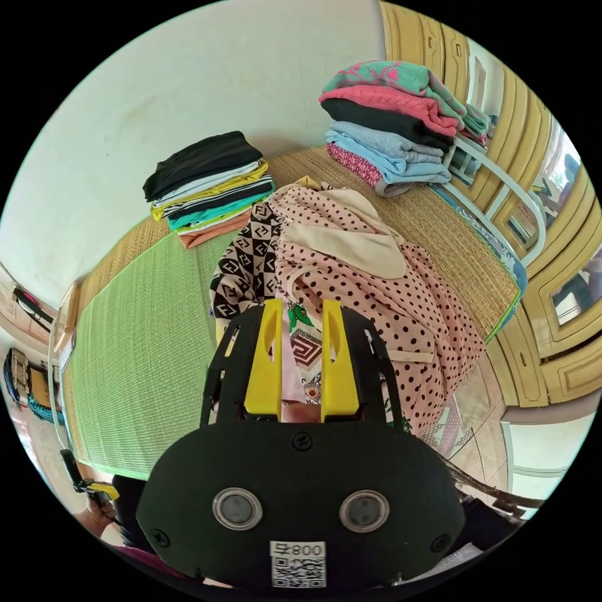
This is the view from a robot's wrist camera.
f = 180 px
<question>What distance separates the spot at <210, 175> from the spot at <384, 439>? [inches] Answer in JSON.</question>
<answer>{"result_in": 22.3}</answer>
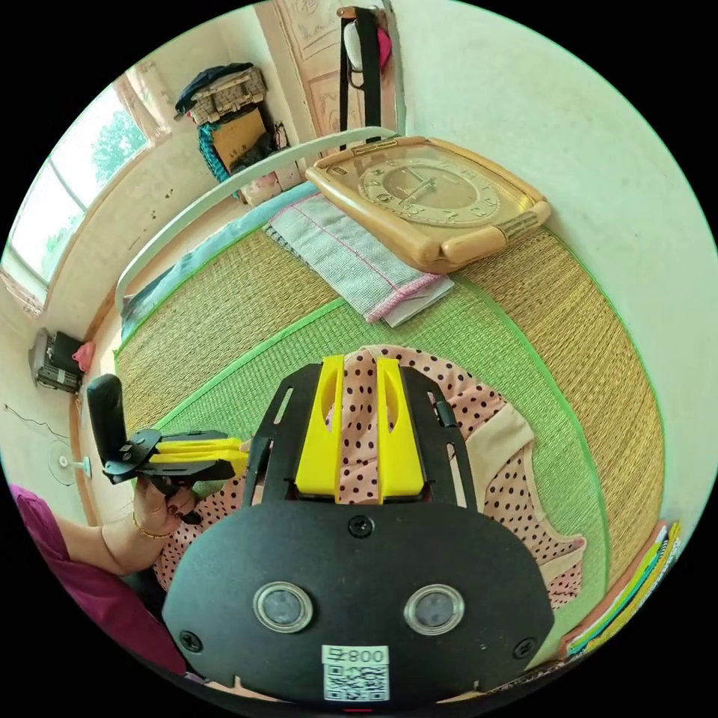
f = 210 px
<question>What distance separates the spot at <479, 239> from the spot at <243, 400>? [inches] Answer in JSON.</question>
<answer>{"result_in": 13.6}</answer>
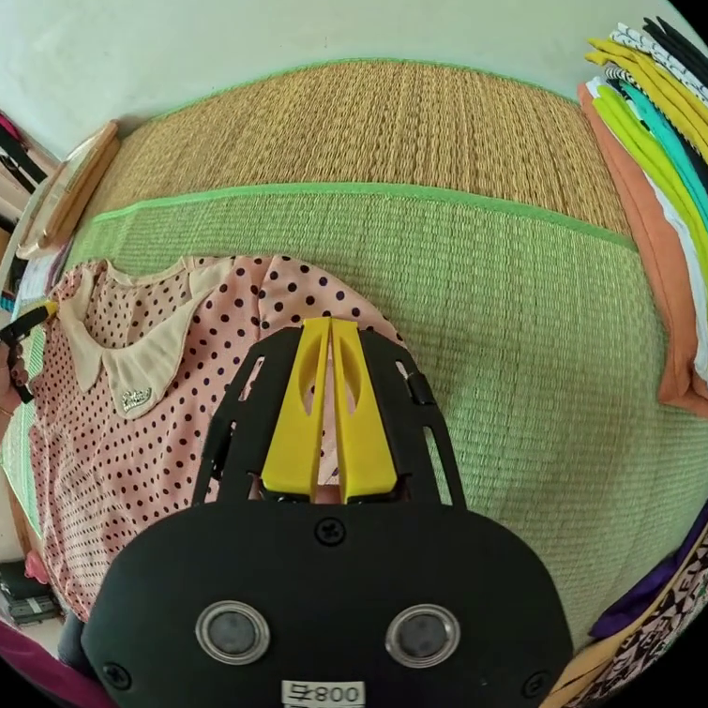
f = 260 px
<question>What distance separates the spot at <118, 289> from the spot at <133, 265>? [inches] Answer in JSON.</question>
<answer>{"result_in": 1.5}</answer>
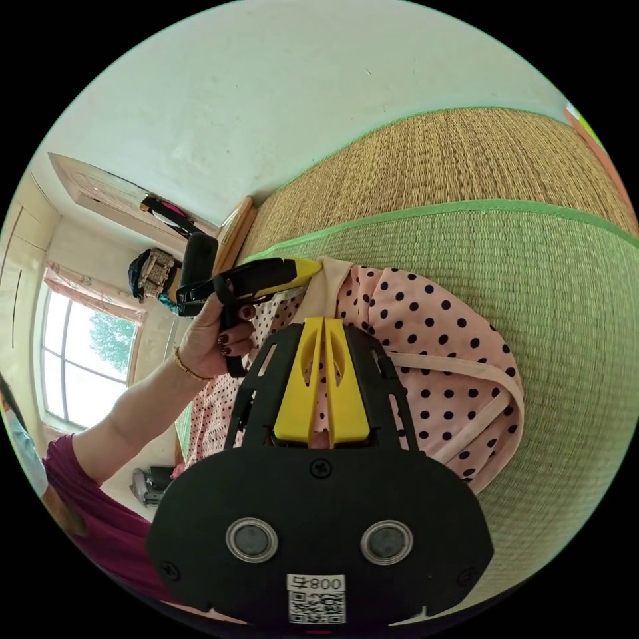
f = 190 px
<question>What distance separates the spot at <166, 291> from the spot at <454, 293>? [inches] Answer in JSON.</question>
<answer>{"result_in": 104.5}</answer>
